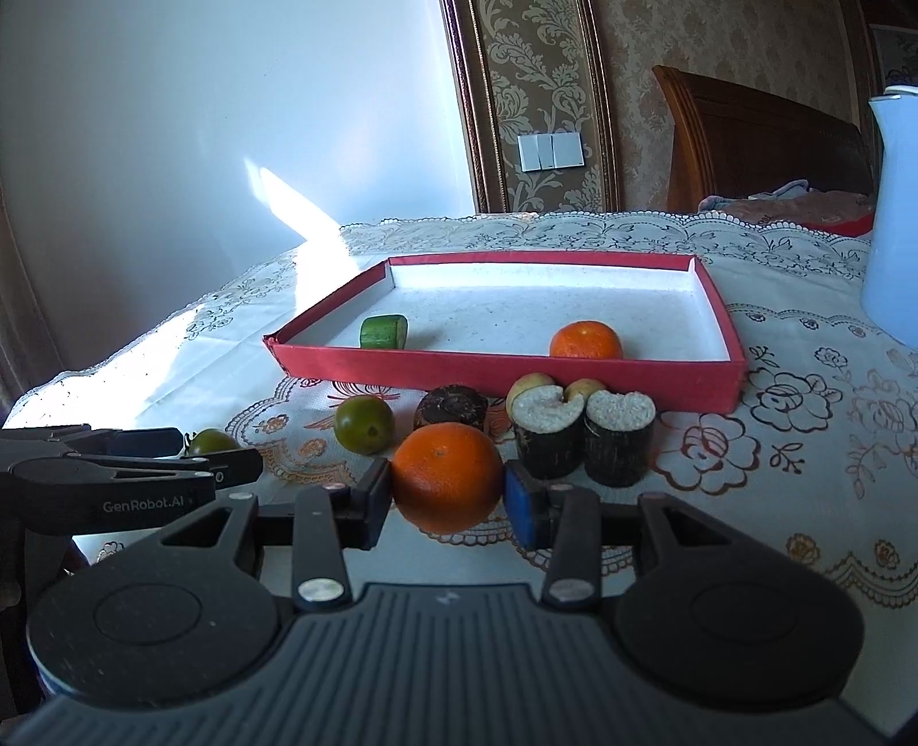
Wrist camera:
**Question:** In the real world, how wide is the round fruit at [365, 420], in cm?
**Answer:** 3.4cm

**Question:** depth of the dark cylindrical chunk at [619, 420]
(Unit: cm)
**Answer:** 17.5cm

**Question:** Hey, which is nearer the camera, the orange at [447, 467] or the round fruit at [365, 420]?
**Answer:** the orange

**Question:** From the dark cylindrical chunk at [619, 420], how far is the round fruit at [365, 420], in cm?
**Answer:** 12.9cm

